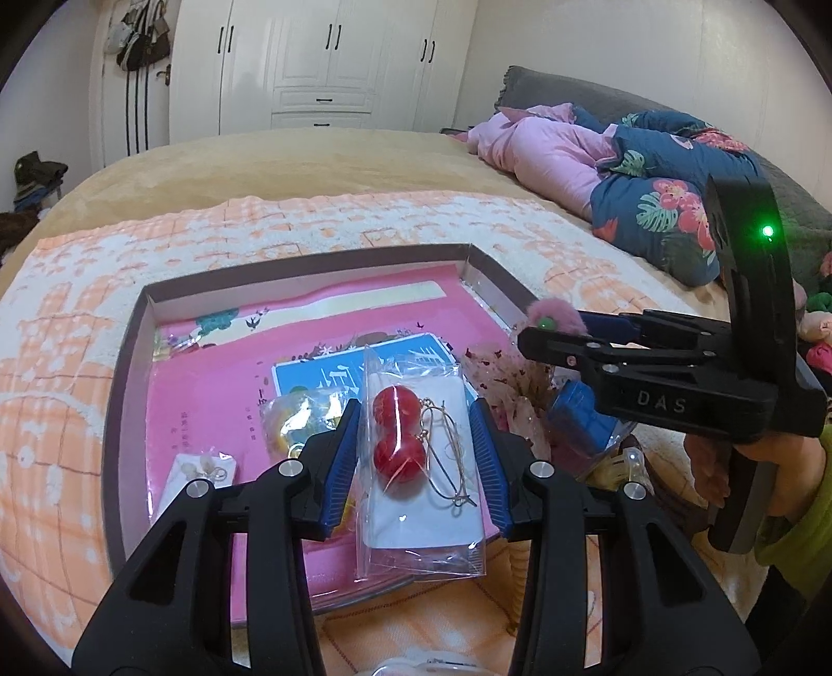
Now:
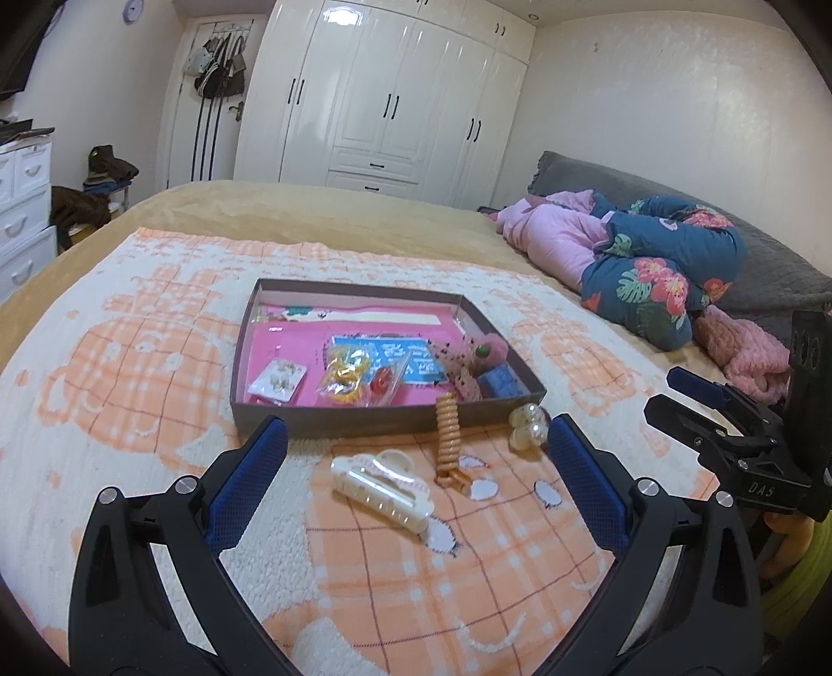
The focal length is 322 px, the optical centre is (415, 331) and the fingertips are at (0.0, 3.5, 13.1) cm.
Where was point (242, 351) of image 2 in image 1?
[119, 441]
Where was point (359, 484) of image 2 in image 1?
out of view
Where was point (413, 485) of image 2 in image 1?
out of view
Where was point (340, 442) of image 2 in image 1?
[337, 613]
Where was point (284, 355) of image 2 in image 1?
[198, 434]
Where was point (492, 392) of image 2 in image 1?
[581, 438]
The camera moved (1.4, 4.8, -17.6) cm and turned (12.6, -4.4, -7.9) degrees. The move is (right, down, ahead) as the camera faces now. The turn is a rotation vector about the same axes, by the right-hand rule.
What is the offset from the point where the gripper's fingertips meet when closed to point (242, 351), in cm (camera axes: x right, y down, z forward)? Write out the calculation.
Same point in image 1: (119, 441)
Lens distortion: too large to triangulate
Depth ≈ 26.8 cm
Right of the camera ≈ -16.2 cm
Down from the camera ≈ 1.9 cm
From the fingertips = (right, down, depth) - fingertips = (-16.2, 1.9, 26.8) - (0.0, 3.5, 13.1) = (-16.2, -1.6, 13.7) cm
Between the fingers? no
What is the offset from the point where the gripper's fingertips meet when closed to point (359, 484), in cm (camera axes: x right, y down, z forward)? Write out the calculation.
Same point in image 1: out of view, so can't triangulate
Depth ≈ 19.2 cm
Right of the camera ≈ -3.7 cm
Down from the camera ≈ 10.1 cm
From the fingertips = (right, down, depth) - fingertips = (-3.7, 10.1, 19.2) - (0.0, 3.5, 13.1) = (-3.7, 6.6, 6.1) cm
Between the fingers? no
